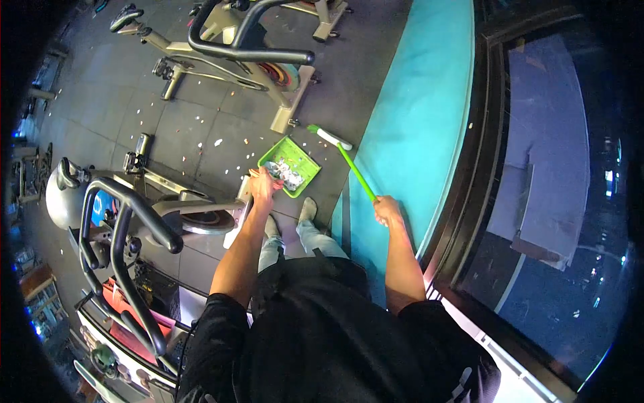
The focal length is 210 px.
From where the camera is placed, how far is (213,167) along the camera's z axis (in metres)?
1.230

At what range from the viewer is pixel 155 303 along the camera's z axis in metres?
0.938

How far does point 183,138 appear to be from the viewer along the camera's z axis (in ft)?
3.803

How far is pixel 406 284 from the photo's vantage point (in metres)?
0.385

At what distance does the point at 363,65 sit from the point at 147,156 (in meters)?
1.780

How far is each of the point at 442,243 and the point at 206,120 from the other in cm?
148.2

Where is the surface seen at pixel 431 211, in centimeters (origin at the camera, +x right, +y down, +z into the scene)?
(27.4, 2.6, 48.4)

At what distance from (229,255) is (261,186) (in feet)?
0.616

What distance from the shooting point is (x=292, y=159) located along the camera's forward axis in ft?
4.212

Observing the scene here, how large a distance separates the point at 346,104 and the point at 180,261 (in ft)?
5.612

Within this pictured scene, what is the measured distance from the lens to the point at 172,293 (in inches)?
45.05

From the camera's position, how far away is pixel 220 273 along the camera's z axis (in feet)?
1.111

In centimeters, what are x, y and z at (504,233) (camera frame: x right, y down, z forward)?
(125.8, 23.0, 103.1)

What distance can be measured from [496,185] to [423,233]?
0.232 meters

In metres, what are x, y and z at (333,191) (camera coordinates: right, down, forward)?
(0.056, -0.065, 1.386)

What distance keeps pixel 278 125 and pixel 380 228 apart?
82.4 centimetres

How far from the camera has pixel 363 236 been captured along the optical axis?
2.749ft

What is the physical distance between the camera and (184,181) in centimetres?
122.1
